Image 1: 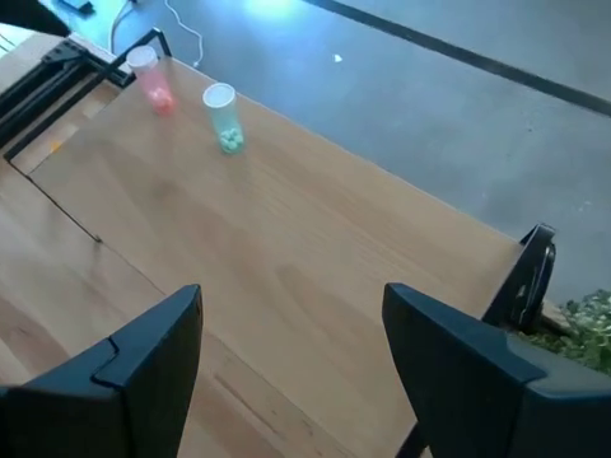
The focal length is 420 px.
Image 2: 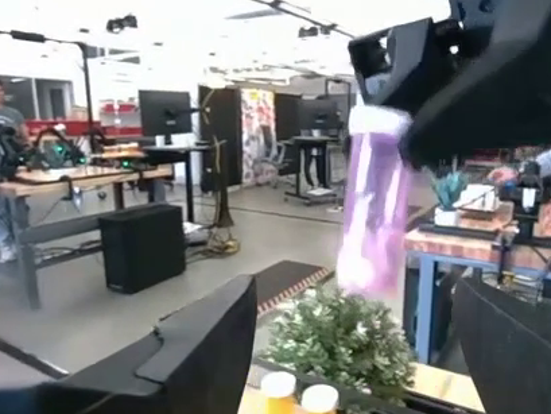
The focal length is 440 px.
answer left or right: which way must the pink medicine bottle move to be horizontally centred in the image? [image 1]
Right
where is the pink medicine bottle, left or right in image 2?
Right
